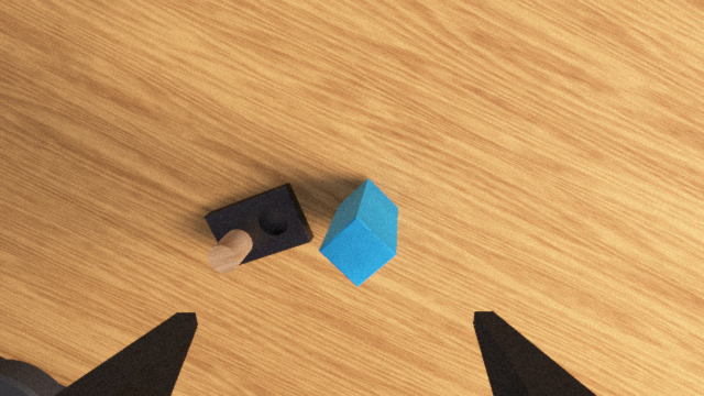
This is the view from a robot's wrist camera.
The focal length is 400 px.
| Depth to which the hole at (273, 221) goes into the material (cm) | 0.8 |
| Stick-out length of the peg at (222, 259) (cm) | 2.5 |
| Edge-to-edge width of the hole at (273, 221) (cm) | 2.0 |
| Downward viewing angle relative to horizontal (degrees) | 70 |
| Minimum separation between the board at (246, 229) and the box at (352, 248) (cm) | 2.5 |
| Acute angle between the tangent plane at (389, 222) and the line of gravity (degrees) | 0 |
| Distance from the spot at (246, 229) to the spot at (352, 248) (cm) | 9.9 |
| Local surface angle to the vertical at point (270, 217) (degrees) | 89 |
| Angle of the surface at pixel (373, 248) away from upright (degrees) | 90 |
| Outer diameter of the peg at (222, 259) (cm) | 1.9 |
